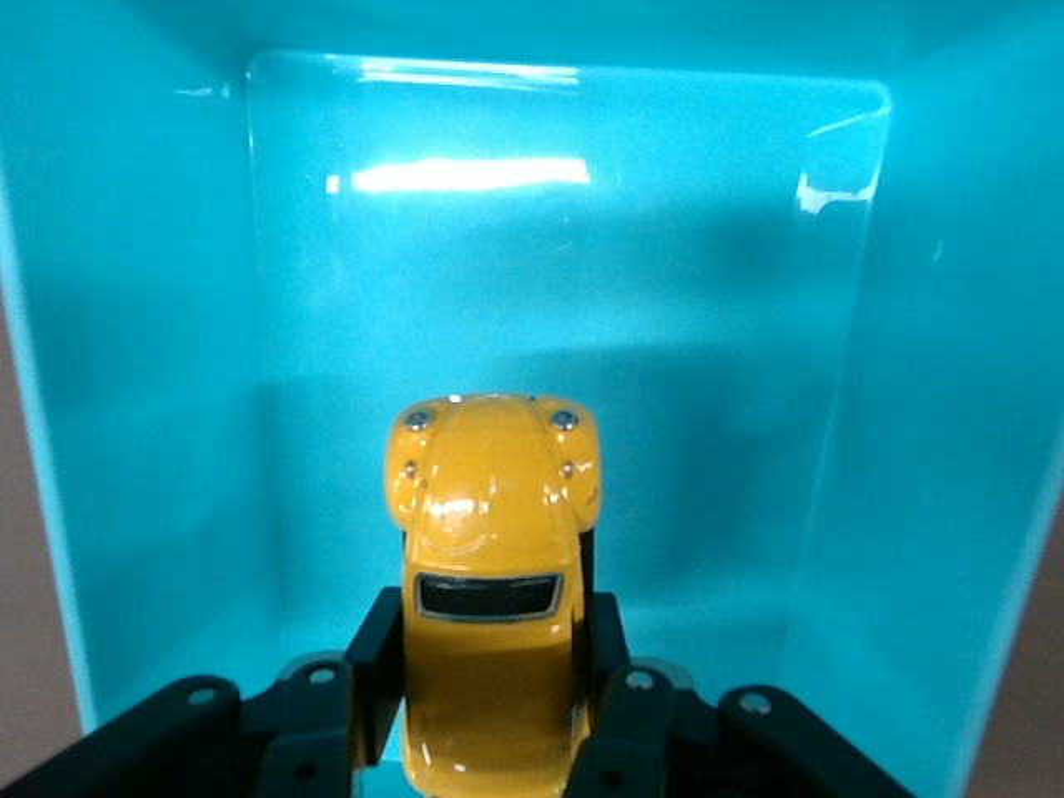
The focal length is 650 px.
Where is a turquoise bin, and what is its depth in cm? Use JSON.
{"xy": [758, 231], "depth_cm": 22.7}
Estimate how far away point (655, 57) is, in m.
0.21
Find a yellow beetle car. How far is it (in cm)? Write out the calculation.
Position in the image: (492, 486)
Edges: (403, 596), (584, 596)
Apparent size = 584 - 403 = 181 px
Physical size ≈ 3.7 cm
Distance = focal length · physical size / apparent size = 650 · 3.7 / 181 = 13.3 cm
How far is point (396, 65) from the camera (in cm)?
21.7
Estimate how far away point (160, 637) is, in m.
0.20
